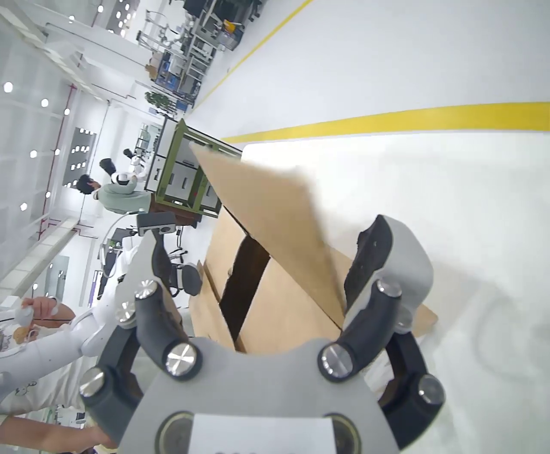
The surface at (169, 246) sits 3.6 meters from the camera.
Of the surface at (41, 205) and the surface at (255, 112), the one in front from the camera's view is the surface at (255, 112).
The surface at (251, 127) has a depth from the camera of 2.3 meters.
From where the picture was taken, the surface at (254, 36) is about 3.0 meters away.
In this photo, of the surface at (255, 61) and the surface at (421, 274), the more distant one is the surface at (255, 61).
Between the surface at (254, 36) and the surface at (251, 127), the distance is 1.9 meters.
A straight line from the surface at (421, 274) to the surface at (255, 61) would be 3.5 meters long.
